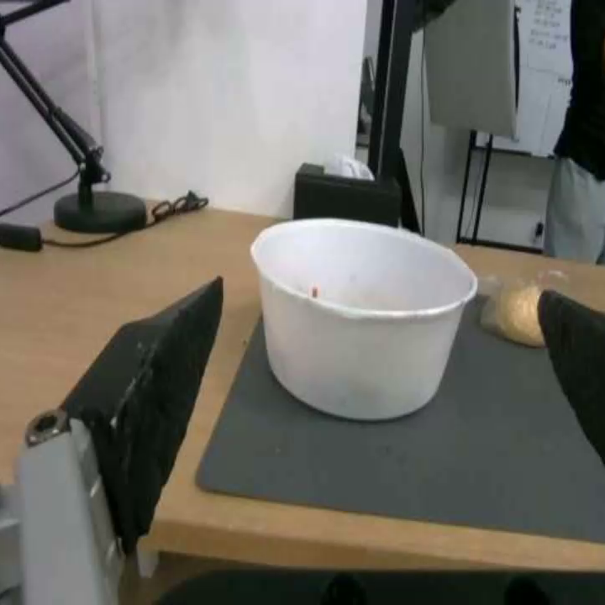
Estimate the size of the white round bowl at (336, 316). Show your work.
True span ≈ 18.2 cm
Opposite edges: (261, 301), (453, 339)
Span in the image = √((453 - 261)² + (339 - 301)²) = 196 px
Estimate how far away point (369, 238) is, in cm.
52.9
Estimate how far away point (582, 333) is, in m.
0.106
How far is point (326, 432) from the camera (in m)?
0.370
